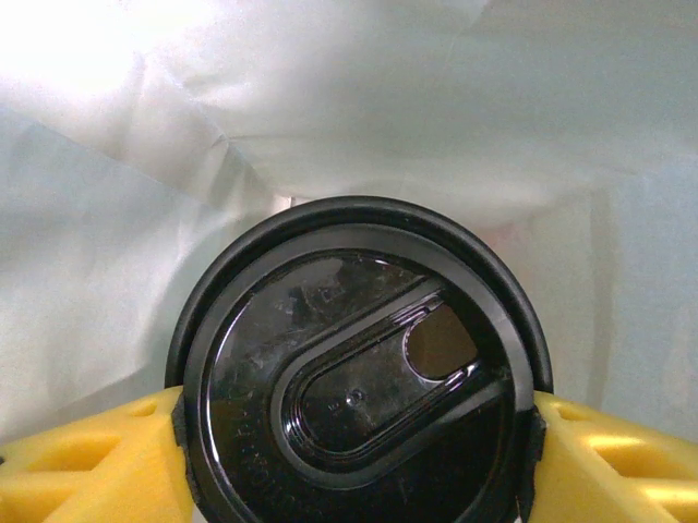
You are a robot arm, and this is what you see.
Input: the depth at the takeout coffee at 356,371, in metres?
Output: about 0.092 m
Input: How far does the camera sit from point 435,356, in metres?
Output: about 0.091 m
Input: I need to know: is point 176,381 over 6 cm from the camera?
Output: yep
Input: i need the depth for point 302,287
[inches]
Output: about 3.6 in
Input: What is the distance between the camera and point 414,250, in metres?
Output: about 0.089 m
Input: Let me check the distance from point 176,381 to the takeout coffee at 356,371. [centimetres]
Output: about 4.0 cm
